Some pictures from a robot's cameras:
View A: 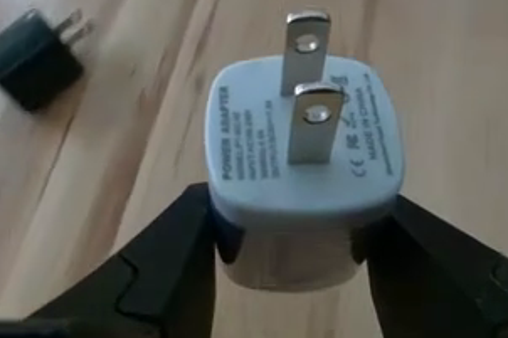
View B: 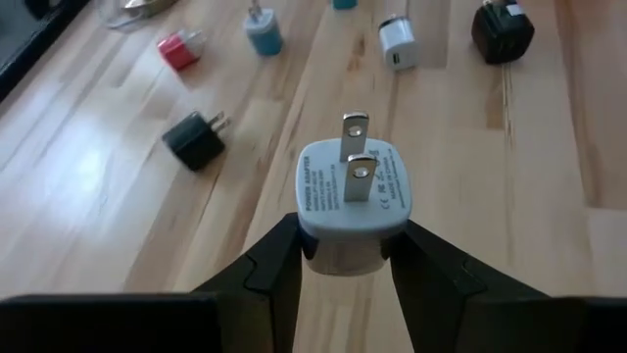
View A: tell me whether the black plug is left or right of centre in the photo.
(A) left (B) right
A
